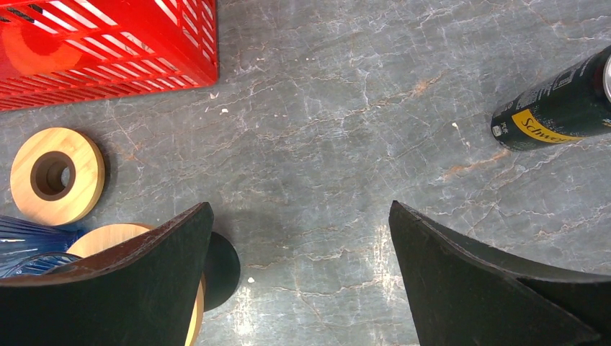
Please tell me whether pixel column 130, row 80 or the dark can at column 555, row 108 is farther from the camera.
Pixel column 130, row 80.

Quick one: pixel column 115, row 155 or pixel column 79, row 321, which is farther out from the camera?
Pixel column 115, row 155.

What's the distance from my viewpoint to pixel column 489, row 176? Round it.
13 inches.

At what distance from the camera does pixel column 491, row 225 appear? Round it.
13 inches.

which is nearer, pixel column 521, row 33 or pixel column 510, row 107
Pixel column 510, row 107.

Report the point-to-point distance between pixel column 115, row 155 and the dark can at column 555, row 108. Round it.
18 inches.

